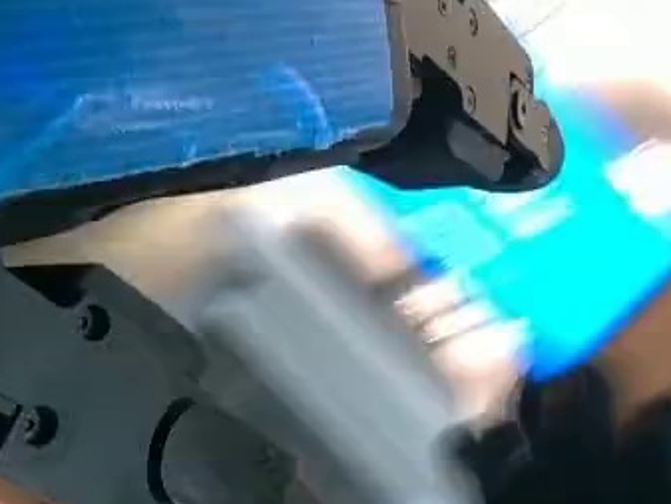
Between the surface at (488,208) and the surface at (311,283), what's closest to the camera? The surface at (311,283) is the nearer one.
Where along the depth axis is the surface at (245,228), counting from the camera? A rough figure will do. About 1.2 m.
Does the surface at (267,379) fall at a range of less than 0.91 m from the camera? (yes/no) no
How far from the camera would you say the surface at (431,441) is? A rough figure will do. Somewhere near 1.2 m.
What's the length of the vector from the surface at (488,208) to the surface at (431,441)? A rough figure will do. roughly 0.5 m
Q: distance between the surface at (289,349) and the surface at (245,228)? A rough figure will do. The distance is about 0.2 m.
What depth does the camera see the surface at (289,349) at? A rough figure will do. Estimated at 1.2 m.
